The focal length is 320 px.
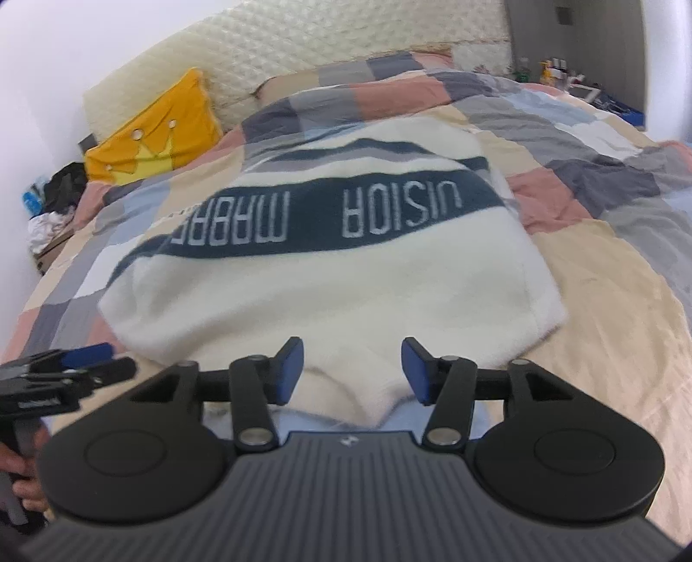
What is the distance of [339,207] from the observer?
34.5cm

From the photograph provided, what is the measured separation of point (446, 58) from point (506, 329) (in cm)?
110.8

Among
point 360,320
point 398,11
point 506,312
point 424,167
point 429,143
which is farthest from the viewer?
point 398,11

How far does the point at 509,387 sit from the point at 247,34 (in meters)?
1.26

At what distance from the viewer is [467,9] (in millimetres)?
864

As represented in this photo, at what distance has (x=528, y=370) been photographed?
0.08 metres

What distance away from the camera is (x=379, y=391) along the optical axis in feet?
0.74

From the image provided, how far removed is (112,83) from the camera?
872mm

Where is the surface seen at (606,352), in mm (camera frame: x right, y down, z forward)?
(214, 72, 201)

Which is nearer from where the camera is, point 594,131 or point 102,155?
point 594,131

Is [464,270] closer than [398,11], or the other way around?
[464,270]

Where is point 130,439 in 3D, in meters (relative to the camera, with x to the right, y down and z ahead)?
(-0.045, 0.035, 0.046)

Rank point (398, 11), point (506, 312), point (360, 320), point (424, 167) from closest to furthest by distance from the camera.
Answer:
point (506, 312) < point (360, 320) < point (424, 167) < point (398, 11)

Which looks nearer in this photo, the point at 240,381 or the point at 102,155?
the point at 240,381

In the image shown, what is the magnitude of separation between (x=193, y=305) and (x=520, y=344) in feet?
1.03

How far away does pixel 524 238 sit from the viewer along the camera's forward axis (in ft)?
0.83

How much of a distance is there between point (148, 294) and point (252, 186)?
0.17m

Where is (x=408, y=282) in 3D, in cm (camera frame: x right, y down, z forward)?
(4.8, 1.3, 28.2)

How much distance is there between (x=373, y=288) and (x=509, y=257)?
0.12m

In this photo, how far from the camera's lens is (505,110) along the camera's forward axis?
2.112ft

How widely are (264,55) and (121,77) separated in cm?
62.4

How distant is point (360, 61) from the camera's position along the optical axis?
0.94 metres

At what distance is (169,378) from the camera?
77 millimetres
